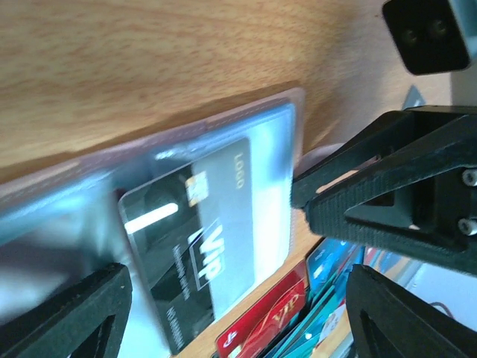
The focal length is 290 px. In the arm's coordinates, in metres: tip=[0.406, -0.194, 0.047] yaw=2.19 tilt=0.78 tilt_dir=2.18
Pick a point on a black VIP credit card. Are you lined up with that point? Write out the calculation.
Black VIP credit card: at (188, 219)
Where the gripper would land if lowered vertically: (191, 244)
Offset right in the picture ≈ 0.000 m
Offset up in the picture ≈ 0.011 m
Picture right, in the arm's axes = (cos(yaw), sin(yaw)) = (cos(2.19), sin(2.19)) = (-0.580, 0.814)
Picture up, in the arm's axes = (-sin(yaw), cos(yaw)) = (-0.814, -0.580)
Move = offset right × picture right + offset up × picture up = 0.000 × (-0.580, 0.814) + 0.011 × (-0.814, -0.580) = (-0.009, -0.006) m
Target = tip + move = (0.406, -0.194) + (-0.009, -0.006) = (0.397, -0.200) m
Length of the move = √((-0.009)² + (-0.006)²) = 0.011 m
Lined up (within 0.02 m)? 0.011 < 0.02, so yes
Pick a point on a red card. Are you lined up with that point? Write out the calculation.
Red card: at (231, 341)
Where the gripper would land if lowered vertically: (191, 244)
Offset right in the picture ≈ 0.030 m
Offset up in the picture ≈ -0.100 m
Picture right, in the arm's axes = (cos(yaw), sin(yaw)) = (cos(2.19), sin(2.19)) = (-0.580, 0.814)
Picture up, in the arm's axes = (-sin(yaw), cos(yaw)) = (-0.814, -0.580)
Move = offset right × picture right + offset up × picture up = 0.030 × (-0.580, 0.814) + (-0.100) × (-0.814, -0.580) = (0.064, 0.082) m
Target = tip + move = (0.406, -0.194) + (0.064, 0.082) = (0.470, -0.112) m
Length of the move = √(0.064² + 0.082²) = 0.104 m
Lined up (within 0.02 m)? 0.104 ≥ 0.02, so no
